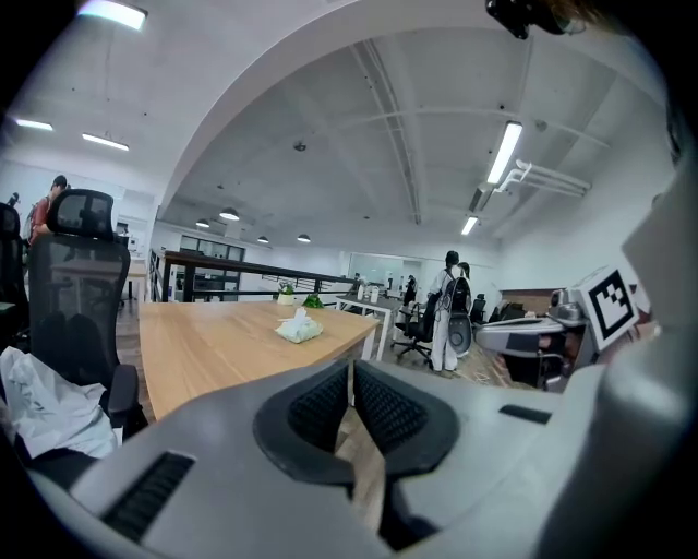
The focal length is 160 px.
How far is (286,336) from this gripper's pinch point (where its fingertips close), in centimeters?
53.0

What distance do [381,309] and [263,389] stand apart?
2.042 metres

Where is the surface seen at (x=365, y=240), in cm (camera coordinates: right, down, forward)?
(65.9, -141.0, 589.7)

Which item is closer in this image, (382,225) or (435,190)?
(435,190)

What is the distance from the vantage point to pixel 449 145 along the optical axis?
206.5 centimetres

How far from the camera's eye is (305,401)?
2.48 inches

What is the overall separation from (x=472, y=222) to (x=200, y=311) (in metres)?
4.953

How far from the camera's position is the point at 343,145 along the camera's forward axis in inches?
106.33

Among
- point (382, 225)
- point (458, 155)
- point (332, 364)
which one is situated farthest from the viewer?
point (382, 225)

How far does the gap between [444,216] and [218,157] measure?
21.122 ft

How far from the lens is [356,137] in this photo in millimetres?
2438

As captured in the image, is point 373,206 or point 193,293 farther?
point 373,206

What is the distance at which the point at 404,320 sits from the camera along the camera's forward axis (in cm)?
254.7

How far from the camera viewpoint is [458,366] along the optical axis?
2118 millimetres

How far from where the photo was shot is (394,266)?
5750mm

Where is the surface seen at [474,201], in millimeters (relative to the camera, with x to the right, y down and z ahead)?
(2404, -1477, 2500)

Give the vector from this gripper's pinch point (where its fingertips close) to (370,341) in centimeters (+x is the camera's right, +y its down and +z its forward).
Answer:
(15.8, 40.5, 106.4)

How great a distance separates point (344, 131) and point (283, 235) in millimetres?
4991

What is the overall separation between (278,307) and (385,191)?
4214mm

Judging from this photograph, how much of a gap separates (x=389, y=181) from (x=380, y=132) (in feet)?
4.818

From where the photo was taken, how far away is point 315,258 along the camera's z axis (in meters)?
6.227

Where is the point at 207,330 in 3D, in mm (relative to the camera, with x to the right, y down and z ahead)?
(-517, 188, 489)

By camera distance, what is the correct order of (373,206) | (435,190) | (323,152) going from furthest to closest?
(373,206) > (435,190) > (323,152)

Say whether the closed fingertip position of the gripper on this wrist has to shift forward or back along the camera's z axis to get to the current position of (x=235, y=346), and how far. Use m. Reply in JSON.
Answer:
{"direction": "forward", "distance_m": 0.332}

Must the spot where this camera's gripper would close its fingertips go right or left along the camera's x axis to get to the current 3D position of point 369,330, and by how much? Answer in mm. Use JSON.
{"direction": "right", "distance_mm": 120}

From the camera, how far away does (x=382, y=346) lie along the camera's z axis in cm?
199.3
